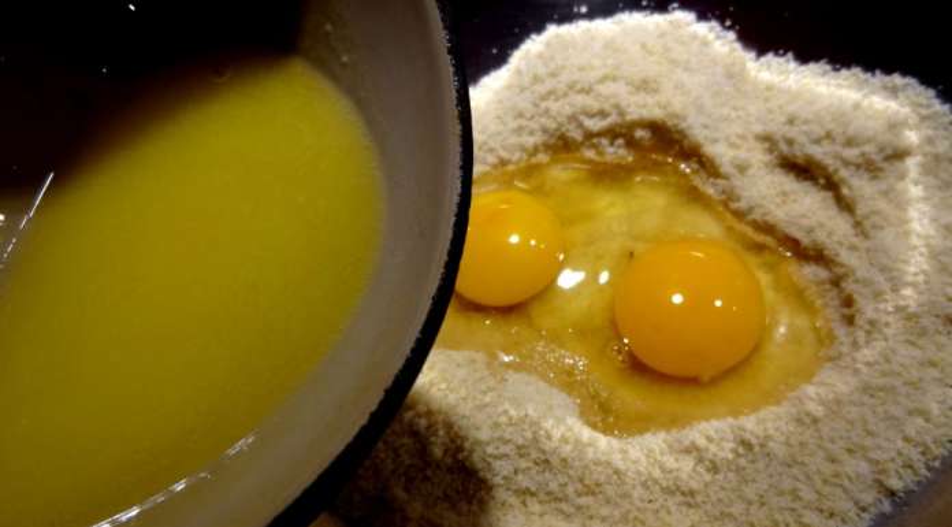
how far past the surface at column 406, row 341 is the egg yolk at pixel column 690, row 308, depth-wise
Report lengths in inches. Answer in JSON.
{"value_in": 3.7}

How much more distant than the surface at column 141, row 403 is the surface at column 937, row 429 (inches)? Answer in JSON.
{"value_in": 2.4}

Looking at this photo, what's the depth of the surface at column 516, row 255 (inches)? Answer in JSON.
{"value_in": 12.7}

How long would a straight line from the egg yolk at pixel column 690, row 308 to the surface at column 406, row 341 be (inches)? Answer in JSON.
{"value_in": 4.5}

